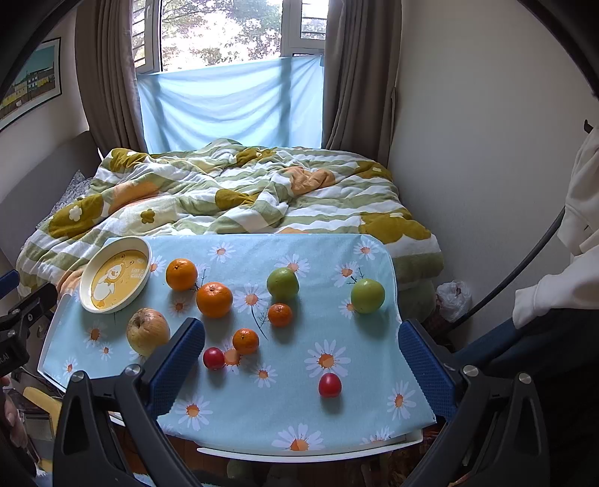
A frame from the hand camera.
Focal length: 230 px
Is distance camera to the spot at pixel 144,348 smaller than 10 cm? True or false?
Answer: False
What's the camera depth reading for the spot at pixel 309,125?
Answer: 142.1 cm
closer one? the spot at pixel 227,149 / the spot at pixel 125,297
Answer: The spot at pixel 125,297
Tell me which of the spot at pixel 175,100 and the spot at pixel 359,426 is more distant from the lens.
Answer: The spot at pixel 175,100
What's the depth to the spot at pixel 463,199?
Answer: 67.9 cm
